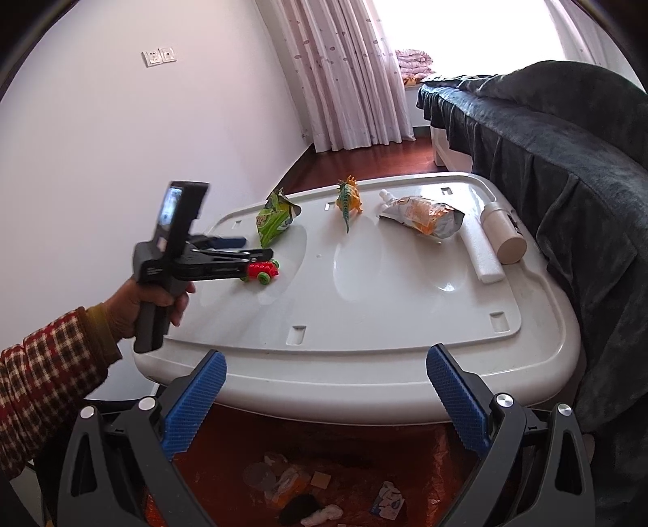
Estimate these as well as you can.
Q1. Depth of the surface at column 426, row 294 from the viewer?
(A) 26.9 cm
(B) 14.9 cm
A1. (A)

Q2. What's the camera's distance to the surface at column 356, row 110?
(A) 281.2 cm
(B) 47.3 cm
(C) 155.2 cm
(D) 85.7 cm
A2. (C)

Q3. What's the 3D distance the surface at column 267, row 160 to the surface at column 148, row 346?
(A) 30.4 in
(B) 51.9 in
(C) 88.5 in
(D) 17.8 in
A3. (B)

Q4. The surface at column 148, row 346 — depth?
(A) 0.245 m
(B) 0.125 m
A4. (A)

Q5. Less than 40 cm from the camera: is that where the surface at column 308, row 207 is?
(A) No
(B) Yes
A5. (A)

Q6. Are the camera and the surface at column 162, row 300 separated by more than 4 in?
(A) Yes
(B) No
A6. (A)

